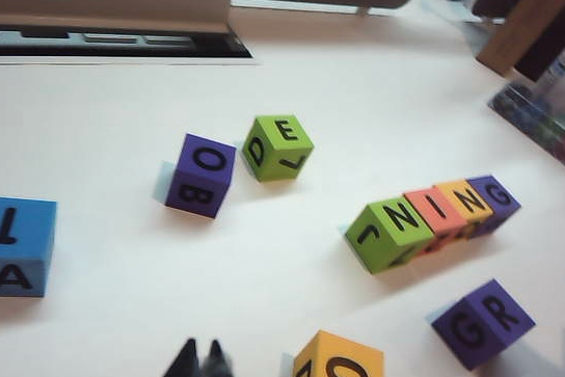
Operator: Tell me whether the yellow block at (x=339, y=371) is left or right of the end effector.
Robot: right
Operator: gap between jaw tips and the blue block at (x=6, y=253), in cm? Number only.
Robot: 26.0
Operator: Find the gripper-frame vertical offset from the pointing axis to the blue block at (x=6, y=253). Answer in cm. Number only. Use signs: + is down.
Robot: 11.8
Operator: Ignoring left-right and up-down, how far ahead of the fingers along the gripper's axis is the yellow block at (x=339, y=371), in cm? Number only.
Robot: 15.2
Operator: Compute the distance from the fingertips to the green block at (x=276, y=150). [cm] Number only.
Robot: 38.4
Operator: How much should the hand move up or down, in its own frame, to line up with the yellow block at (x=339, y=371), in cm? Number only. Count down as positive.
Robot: 19.7
